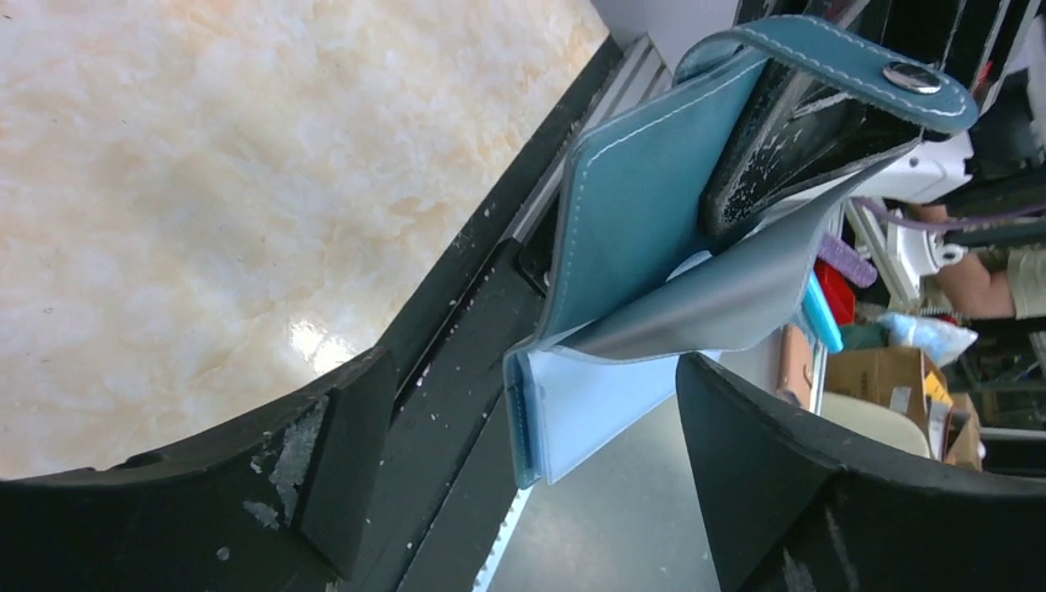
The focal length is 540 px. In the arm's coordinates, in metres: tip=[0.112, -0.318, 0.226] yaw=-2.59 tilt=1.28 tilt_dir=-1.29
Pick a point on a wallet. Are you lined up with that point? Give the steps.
Wallet: at (625, 317)
Where the gripper would land if lowered straight down: (281, 415)
Gap right in the picture ~ 0.007 m
Gap up in the picture ~ 0.010 m
Picture right, in the arm's axes = (cos(yaw), sin(yaw)) = (cos(-2.59), sin(-2.59)) = (-0.852, -0.524)
Picture up, in the arm's axes = (-sin(yaw), cos(yaw)) = (0.524, -0.852)
Move = gap right * picture right + gap up * picture up = 0.007 * (-0.852, -0.524) + 0.010 * (0.524, -0.852) = (-0.001, -0.012) m
Goal = tip + move = (0.112, -0.318) + (-0.001, -0.012) = (0.111, -0.330) m
Length of the move = sqrt((-0.001)**2 + (-0.012)**2) = 0.012 m
Lined up (within 0.02 m)? 0.012 < 0.02, so yes
